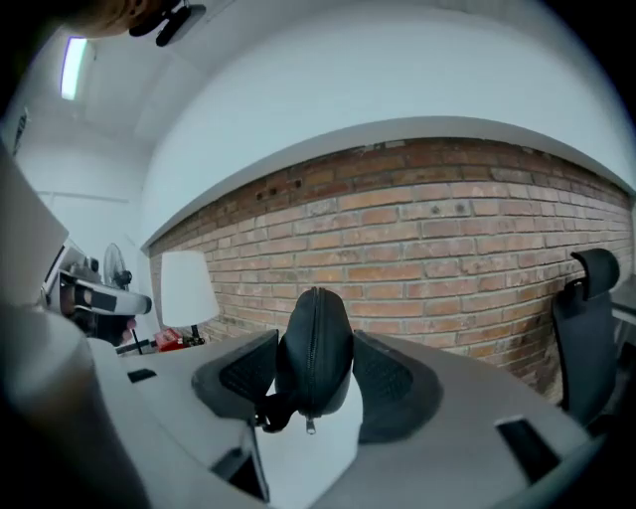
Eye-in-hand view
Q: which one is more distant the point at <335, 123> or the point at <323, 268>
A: Probably the point at <323, 268>.
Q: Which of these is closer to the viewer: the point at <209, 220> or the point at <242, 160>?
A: The closer one is the point at <242, 160>.
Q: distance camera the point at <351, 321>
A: The depth is 47.4 centimetres.
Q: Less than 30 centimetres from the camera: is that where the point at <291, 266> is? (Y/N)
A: N.
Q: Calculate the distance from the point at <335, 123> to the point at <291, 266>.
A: 48.7 centimetres or so.
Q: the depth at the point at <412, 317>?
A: 40.2 centimetres.
